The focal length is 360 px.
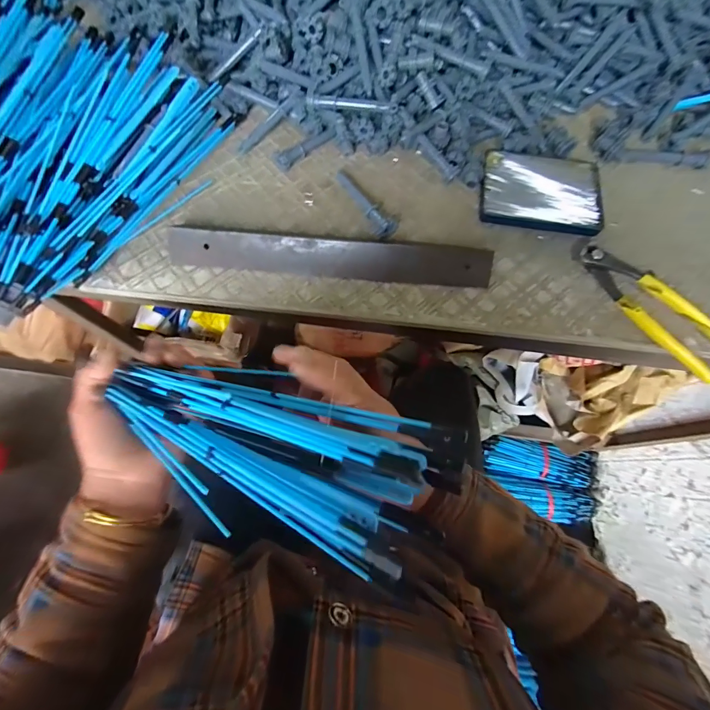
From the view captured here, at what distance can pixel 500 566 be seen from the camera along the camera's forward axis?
0.813ft

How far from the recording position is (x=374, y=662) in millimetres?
191

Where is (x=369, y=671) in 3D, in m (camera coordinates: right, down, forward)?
(0.008, 0.164, 0.187)

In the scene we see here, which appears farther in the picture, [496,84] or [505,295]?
[496,84]

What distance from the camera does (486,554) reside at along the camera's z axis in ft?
0.816

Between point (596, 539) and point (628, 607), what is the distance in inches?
35.51

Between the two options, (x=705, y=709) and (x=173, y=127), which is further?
(x=173, y=127)

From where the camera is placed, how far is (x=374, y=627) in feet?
0.676

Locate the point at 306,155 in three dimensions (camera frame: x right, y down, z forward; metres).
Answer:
(-0.055, -0.225, 0.408)

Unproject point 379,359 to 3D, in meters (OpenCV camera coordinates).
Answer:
(0.070, 0.012, 1.045)

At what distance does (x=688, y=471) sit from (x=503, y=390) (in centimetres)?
38.0

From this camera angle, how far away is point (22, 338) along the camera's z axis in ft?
3.143

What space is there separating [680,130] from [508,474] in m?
0.789

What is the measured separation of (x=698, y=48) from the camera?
1.442ft

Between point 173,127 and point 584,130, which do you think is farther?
point 584,130

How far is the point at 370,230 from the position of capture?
379 mm

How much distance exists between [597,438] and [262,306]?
75.1cm

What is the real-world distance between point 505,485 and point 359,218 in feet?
2.800

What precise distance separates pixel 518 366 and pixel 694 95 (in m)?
0.561

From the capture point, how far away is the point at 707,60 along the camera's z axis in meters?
0.434

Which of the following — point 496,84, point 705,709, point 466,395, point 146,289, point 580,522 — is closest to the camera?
point 705,709

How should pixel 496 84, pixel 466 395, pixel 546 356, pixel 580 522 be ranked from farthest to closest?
1. pixel 580 522
2. pixel 546 356
3. pixel 466 395
4. pixel 496 84

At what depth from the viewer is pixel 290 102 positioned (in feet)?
1.319
